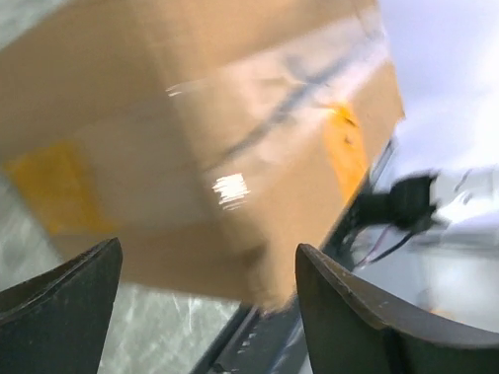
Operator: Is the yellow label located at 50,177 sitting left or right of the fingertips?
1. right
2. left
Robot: 2
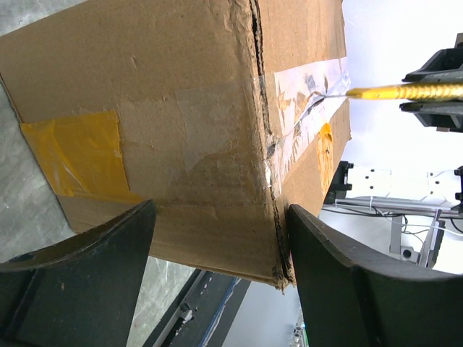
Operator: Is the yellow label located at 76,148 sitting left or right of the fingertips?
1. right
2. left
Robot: 2
